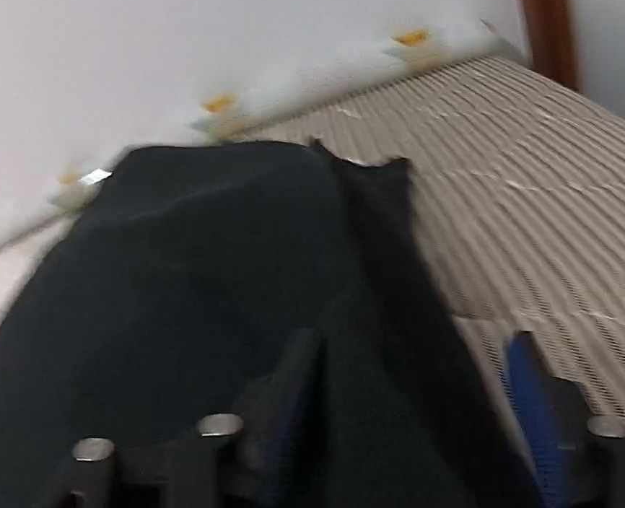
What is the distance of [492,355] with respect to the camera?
0.167 metres

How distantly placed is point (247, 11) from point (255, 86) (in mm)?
94

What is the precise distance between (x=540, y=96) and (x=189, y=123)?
0.399 meters

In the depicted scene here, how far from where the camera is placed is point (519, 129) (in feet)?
0.969

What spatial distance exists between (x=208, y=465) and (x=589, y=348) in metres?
0.149

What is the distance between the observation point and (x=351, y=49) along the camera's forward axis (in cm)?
50.3

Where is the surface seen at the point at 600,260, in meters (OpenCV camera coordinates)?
(0.134, 0.005, 0.178)

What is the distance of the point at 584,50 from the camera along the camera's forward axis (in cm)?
44.3

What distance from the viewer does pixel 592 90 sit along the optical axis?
1.527 ft

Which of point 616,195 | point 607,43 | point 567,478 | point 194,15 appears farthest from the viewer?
point 194,15

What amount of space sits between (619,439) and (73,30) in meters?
0.628

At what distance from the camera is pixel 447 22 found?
47.5cm

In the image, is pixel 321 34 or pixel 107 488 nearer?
pixel 107 488

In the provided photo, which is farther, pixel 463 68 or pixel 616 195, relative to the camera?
pixel 463 68

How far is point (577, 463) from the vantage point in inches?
2.35

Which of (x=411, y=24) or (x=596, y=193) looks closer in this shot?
(x=596, y=193)

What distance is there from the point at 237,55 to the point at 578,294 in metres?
0.473

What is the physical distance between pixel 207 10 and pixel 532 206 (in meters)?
0.442

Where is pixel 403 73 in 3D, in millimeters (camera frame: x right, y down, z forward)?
(98, -205, 470)

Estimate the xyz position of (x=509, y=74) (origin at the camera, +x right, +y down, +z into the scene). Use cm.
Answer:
(19.0, -17.9, 38.5)

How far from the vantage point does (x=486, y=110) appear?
335mm

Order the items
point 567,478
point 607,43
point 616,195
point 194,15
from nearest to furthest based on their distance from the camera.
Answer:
point 567,478, point 616,195, point 607,43, point 194,15

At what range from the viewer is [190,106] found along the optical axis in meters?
0.529
